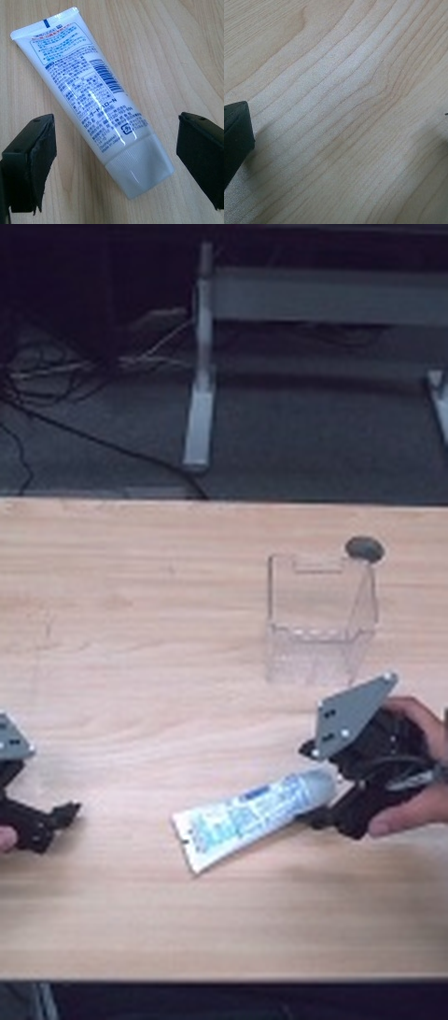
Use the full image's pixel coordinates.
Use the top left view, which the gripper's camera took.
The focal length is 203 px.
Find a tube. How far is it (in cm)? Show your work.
Pixel: (90, 98)
Edge pixels: (71, 118), (119, 83)
Size in the image = sqrt((119 - 71)^2 + (118 - 83)^2) = 59 px
True size ≈ 3.9 cm
Distance = focal length * true size / size in the image = 203 * 3.9 / 59 = 13.4 cm
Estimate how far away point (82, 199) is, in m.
0.14
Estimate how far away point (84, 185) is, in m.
0.14
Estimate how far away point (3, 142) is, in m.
0.15
